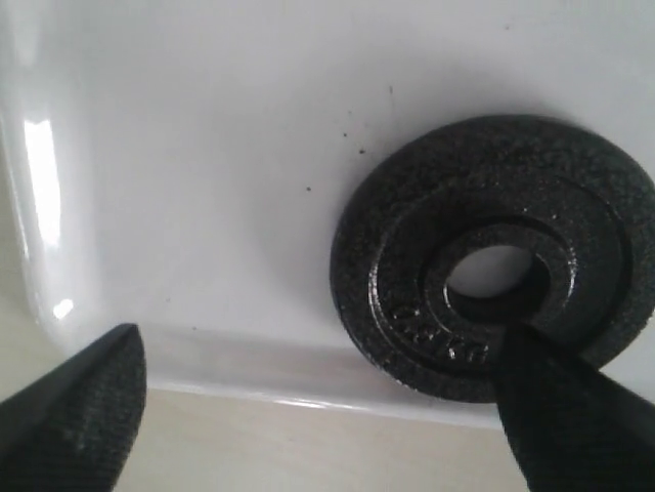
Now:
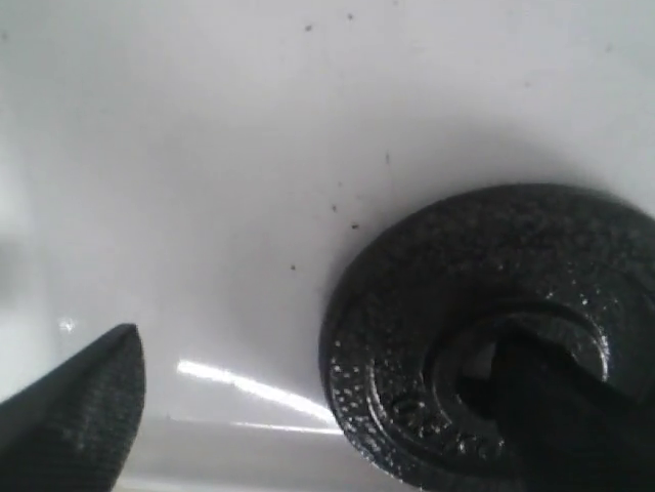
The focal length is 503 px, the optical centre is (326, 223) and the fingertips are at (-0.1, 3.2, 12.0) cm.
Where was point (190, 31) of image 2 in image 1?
out of view
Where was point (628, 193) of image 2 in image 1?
[587, 120]
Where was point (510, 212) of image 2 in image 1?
[489, 132]
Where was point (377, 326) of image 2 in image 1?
[378, 238]
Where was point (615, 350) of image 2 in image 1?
[581, 260]
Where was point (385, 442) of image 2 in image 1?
[385, 345]
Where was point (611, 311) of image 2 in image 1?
[577, 224]
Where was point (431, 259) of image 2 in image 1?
[424, 176]
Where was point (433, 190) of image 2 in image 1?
[429, 119]
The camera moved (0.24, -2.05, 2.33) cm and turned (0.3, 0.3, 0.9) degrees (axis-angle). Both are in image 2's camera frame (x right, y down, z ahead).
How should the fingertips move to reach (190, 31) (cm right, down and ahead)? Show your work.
In image 1: out of view, so can't triangulate
Depth by eye: about 10.3 cm
Right of the camera = (x - centre x) * depth / focal length = (190 - 326) * 10.3 / 503 = -2.8 cm
Down from the camera = (y - centre y) * depth / focal length = (31 - 223) * 10.3 / 503 = -3.9 cm
From the fingertips = (right, down, depth) - fingertips = (-2.8, -3.9, 10.3) - (-0.1, 3.2, 12.0) = (-2.7, -7.1, -1.7) cm
Is that point where the fingertips would close? no
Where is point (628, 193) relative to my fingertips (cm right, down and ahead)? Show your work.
In image 1: (587, 120)
Lens distortion: small
Without the rotation = (587, 120) rotated by (-0.3, -0.3, -0.9) degrees = (582, 119)
Shift in y = 119 - 193 = -74 px
Pixels from centre = 119 - 223 = -104 px
Depth = (focal length * move down - pixels from centre * move ahead) / shift = (503 * (-2.05) - (-104) * 2.33) / (-74) = (-1031.15 - (-242.32)) / (-74) = -788.83 / (-74) = 10.7 cm
Right of the camera = (x - centre x) * depth / focal length = (628 - 326) * 10.7 / 503 = 6.4 cm
Down from the camera = (y - centre y) * depth / focal length = (193 - 223) * 10.7 / 503 = -0.6 cm
From the fingertips = (right, down, depth) - fingertips = (6.4, -0.6, 10.7) - (-0.1, 3.2, 12.0) = (6.5, -3.8, -1.3) cm
Is that point where the fingertips would close? no
